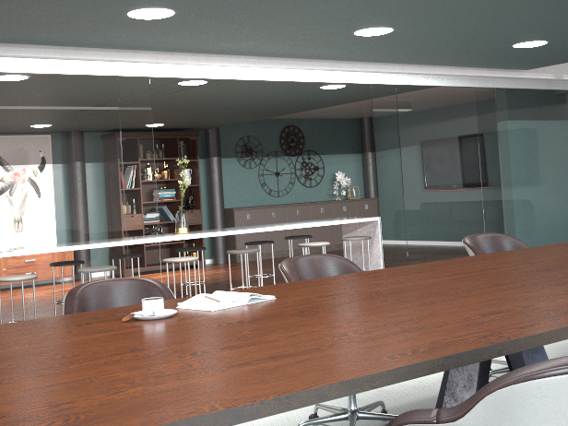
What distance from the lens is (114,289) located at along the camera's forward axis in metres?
3.16

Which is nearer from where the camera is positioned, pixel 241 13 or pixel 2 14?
pixel 2 14

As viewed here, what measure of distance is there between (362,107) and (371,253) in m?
3.85

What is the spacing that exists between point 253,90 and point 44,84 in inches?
122

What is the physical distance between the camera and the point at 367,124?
14.2m

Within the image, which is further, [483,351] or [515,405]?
[483,351]

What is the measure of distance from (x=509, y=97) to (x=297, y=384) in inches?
262

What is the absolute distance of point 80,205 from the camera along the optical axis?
5138mm

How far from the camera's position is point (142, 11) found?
13.5ft

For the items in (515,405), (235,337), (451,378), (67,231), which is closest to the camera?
(515,405)

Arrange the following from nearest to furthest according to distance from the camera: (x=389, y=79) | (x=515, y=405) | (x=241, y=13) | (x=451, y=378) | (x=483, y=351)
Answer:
(x=515, y=405) → (x=483, y=351) → (x=451, y=378) → (x=241, y=13) → (x=389, y=79)

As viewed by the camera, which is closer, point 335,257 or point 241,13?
point 335,257

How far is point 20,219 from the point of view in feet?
16.1

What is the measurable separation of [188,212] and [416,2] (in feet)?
25.3

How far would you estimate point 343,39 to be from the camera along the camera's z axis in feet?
17.6

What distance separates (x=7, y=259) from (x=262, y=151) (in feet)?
27.8

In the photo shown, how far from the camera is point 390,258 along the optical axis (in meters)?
6.75

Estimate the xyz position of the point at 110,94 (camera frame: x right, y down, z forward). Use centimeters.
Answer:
(-113, -77, 527)

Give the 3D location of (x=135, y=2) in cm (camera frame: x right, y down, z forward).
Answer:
(-73, -104, 395)

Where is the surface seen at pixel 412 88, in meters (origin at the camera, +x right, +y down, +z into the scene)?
(1.09, -1.05, 6.93)

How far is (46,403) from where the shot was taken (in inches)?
59.1

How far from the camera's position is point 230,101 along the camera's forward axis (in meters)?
8.68

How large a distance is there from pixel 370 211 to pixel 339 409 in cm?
1049
